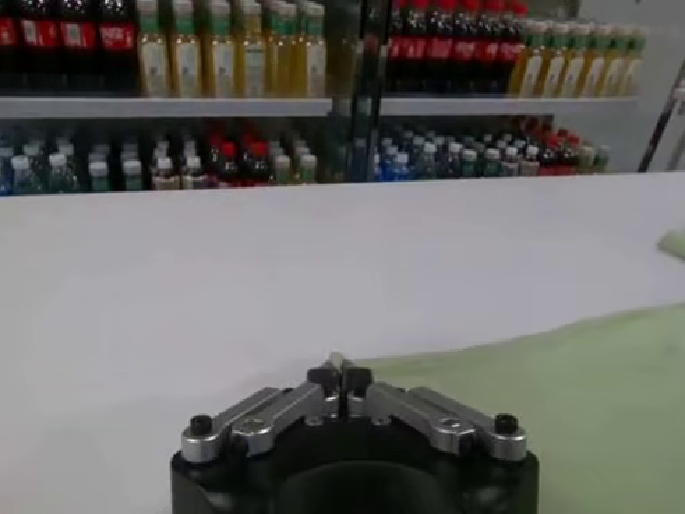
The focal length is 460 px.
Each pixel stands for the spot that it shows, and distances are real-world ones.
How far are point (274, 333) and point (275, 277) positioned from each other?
56 mm

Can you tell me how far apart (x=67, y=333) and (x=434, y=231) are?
0.903ft

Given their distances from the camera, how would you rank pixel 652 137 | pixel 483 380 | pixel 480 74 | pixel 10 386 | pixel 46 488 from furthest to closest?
pixel 652 137
pixel 480 74
pixel 483 380
pixel 10 386
pixel 46 488

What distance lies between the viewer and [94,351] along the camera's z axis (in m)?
0.226

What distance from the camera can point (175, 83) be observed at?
0.987m

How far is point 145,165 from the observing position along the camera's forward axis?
3.641 feet

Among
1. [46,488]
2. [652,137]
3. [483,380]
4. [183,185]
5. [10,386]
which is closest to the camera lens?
[46,488]

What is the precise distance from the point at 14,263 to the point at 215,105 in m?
0.801

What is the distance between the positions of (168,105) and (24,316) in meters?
0.832

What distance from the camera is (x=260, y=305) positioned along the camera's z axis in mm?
276

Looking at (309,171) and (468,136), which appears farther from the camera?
(468,136)

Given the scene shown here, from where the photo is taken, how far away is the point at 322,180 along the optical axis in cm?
125.9

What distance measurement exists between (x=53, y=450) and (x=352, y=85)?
38.64 inches

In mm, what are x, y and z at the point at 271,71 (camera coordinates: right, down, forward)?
(-165, -426, 1058)

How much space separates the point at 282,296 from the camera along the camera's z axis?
0.286 m

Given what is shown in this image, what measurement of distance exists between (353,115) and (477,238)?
0.753 meters

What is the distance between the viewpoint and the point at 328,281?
30.6 cm

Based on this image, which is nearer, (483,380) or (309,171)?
(483,380)

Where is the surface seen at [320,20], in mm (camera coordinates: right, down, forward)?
(-52, -536, 1048)

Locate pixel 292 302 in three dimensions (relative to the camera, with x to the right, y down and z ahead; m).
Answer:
(-0.031, 0.028, 0.282)

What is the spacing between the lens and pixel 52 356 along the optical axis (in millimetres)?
220

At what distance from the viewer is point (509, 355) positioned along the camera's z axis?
0.868 feet
